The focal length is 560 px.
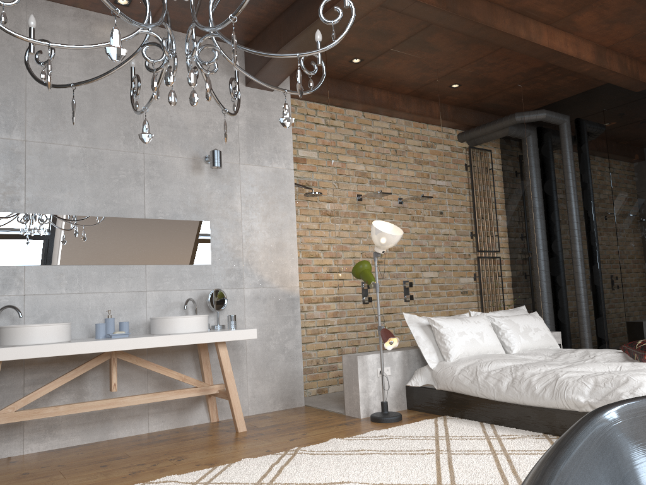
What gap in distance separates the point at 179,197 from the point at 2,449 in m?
2.24

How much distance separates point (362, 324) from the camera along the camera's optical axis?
4.87 metres

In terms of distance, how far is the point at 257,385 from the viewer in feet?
16.2

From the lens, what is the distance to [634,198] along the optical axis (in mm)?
6378

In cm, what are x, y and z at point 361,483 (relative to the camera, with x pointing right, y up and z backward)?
(19, -122, -284)

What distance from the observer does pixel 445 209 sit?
563 centimetres

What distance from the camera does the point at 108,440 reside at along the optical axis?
4178mm

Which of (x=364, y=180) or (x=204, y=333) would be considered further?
(x=364, y=180)

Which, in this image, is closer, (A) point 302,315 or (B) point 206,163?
(B) point 206,163

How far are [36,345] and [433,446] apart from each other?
2.56 metres

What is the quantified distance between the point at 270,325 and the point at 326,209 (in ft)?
5.27

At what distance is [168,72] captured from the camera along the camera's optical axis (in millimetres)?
2264

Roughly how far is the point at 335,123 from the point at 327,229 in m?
1.44

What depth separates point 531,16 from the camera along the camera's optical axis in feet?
16.3

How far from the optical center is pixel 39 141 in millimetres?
4169

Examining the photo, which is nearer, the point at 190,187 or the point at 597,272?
the point at 190,187

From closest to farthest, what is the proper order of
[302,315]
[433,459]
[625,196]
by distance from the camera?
[433,459]
[302,315]
[625,196]

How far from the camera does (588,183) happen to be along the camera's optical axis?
6.84 meters

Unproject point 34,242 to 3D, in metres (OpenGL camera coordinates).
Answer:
(-2.10, 0.00, -4.06)

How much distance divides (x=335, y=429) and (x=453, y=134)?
129 inches

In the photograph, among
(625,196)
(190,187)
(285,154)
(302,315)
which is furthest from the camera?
(625,196)

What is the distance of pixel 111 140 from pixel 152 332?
5.13 ft

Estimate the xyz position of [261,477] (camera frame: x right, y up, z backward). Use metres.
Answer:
(-0.34, -1.28, -3.05)
